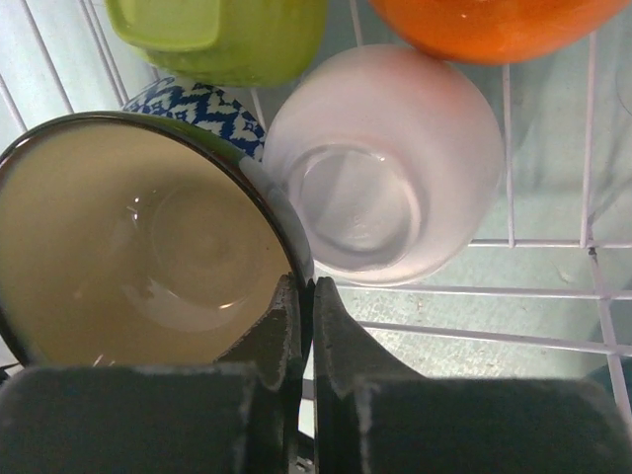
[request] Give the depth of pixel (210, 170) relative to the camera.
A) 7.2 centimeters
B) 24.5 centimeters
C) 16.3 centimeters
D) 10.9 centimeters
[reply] C
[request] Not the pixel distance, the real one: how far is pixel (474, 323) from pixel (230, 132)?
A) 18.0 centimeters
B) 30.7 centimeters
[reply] A
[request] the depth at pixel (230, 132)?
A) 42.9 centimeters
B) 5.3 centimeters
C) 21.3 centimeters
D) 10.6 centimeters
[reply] C
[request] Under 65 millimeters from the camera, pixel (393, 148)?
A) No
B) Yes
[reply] A
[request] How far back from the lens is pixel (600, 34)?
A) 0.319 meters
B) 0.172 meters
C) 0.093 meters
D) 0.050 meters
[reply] B
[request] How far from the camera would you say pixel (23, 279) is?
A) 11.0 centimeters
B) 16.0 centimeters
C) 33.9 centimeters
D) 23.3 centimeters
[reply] B
